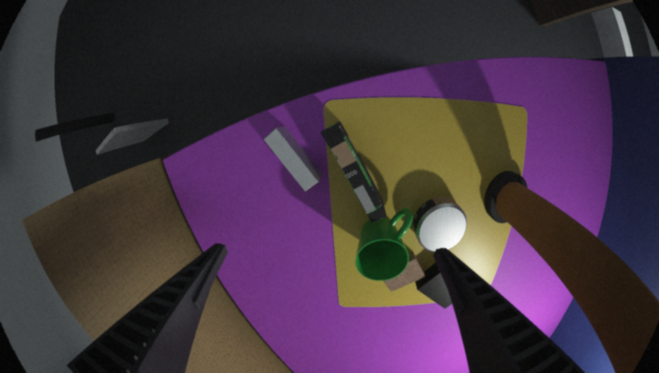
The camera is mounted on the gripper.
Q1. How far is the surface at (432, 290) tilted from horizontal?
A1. ~0 degrees.

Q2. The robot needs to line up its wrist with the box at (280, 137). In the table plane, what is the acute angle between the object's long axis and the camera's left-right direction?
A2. ~52 degrees.

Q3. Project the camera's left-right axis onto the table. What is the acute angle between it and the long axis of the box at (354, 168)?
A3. ~60 degrees.

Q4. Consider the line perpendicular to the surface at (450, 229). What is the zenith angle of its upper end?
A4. ~0 degrees.

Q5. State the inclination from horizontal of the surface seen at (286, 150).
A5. ~1 degree.

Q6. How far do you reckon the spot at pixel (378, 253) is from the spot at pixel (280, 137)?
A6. ~23.7cm.

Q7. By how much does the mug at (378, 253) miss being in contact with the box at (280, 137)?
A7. ~9.9cm.

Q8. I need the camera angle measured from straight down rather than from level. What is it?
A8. ~21 degrees.

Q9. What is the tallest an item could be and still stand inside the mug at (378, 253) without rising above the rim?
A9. ~7.3cm.

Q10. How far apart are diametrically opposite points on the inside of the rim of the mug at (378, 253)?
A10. ~7.0cm.

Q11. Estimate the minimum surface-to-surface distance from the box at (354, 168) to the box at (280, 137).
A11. ~4.1cm.

